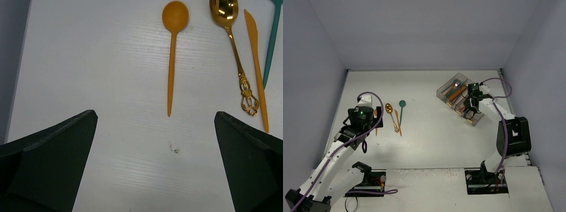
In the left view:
Is the target, the orange spoon @ <171, 52>, left or right of where the fingers are? Answer in a sentence. It's right for the orange spoon @ <171, 52>.
How far to go forward till I'm level with the orange spoon @ <171, 52>? No need to be exact. Tell me briefly. 166 mm forward.
